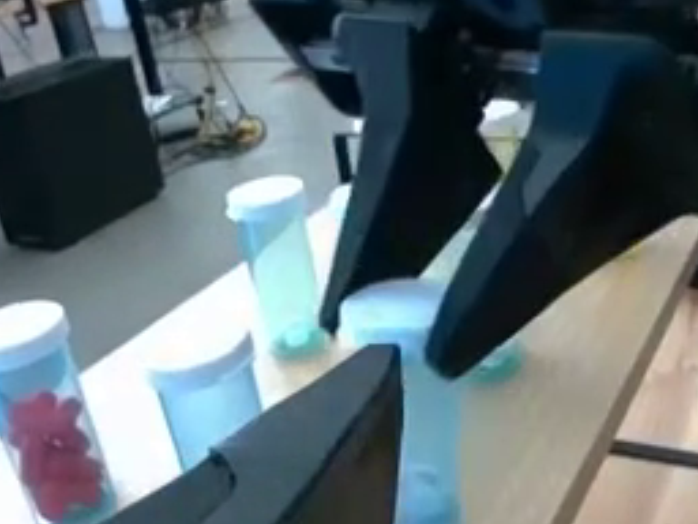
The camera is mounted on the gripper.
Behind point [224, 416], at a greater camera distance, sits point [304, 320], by 11 centimeters.
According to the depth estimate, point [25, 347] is 24 centimeters from the camera.
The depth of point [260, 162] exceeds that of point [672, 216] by 366 centimeters.
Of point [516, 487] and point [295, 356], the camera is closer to point [516, 487].
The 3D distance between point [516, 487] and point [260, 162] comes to 368 centimeters.
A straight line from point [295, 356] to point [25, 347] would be 10 centimeters long.
